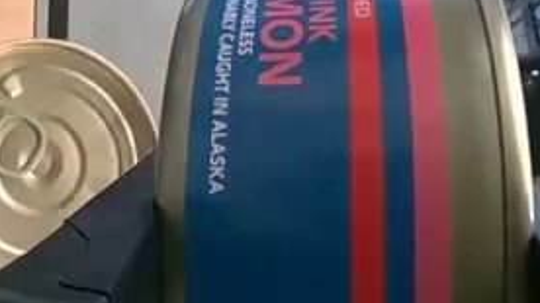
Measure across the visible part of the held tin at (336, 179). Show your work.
True size ≈ 4.5 cm
Opposite edges: (157, 179), (531, 179)
Size in pixels = 531 − 157 = 374 px
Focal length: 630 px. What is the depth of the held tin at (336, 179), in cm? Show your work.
Depth = focal length × true size ÷ size in pixels = 630 × 4.5 ÷ 374 = 7.6 cm
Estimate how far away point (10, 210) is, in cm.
20.0
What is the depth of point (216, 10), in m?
0.092
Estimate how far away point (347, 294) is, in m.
0.074
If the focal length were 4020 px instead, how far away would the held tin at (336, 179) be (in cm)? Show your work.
Depth = focal length × true size ÷ size in pixels = 4020 × 4.5 ÷ 374 = 48.4 cm
